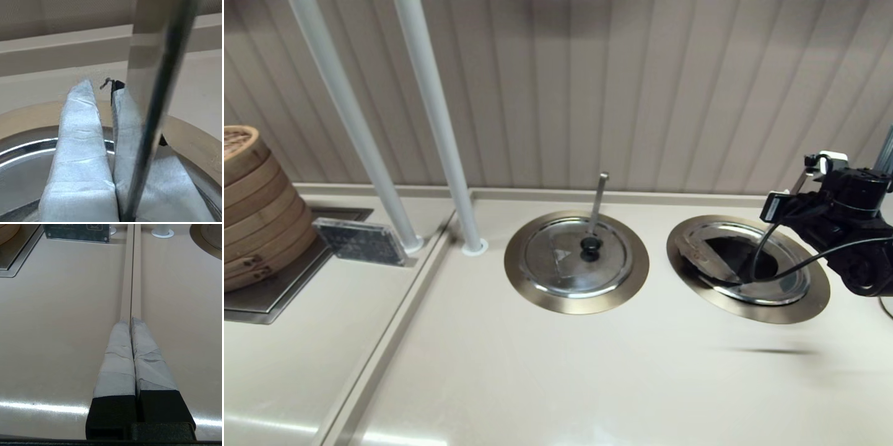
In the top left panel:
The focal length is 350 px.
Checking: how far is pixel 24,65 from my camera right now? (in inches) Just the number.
11.2
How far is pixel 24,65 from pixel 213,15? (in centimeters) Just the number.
16.5
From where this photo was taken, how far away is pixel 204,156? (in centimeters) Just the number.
25.0
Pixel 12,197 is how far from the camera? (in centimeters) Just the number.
23.0
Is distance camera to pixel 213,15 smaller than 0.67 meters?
Yes
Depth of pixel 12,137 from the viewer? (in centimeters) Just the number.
25.1
